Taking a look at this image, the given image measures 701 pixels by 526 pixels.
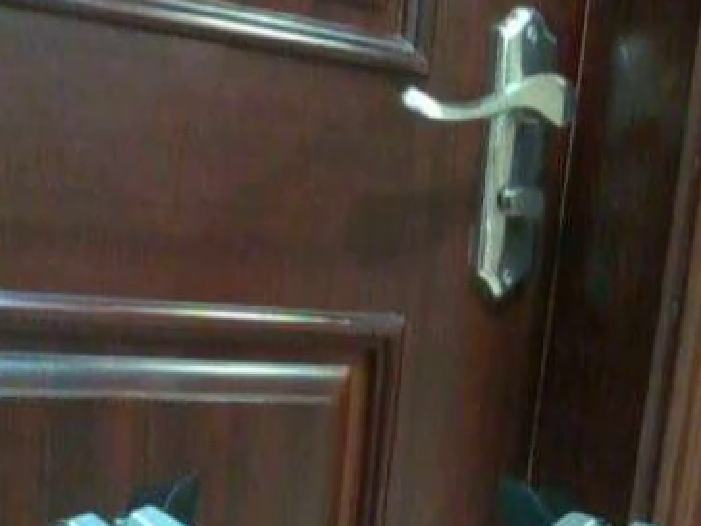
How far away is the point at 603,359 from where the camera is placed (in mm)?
417

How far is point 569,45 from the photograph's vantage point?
447mm

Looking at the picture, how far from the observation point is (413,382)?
17.35 inches

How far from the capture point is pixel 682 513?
38.0 centimetres

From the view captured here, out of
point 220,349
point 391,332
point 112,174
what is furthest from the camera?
point 391,332

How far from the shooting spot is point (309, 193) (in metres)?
0.40

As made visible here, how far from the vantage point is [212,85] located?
1.213 feet

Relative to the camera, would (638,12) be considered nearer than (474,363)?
Yes

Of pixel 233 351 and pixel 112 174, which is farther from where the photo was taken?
pixel 233 351

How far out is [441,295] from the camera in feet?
1.44

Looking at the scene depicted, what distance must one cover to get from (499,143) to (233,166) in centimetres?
18.0

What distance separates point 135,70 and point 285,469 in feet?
0.70

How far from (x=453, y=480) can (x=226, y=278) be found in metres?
0.21

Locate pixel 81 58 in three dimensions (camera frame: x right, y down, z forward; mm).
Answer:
(-151, -86, 344)

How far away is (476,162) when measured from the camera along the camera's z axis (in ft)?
1.42

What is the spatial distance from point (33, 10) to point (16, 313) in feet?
0.42

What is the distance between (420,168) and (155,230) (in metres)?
0.17

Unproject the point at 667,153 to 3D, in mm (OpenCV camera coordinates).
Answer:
(189, -49, 384)

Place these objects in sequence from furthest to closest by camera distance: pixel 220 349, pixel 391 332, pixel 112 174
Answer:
pixel 391 332
pixel 220 349
pixel 112 174

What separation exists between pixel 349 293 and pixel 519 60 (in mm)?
163

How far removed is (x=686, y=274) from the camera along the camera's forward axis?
0.37 metres

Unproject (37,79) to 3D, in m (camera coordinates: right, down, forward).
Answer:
(-0.174, -0.076, 0.337)

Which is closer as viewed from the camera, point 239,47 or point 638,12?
point 239,47
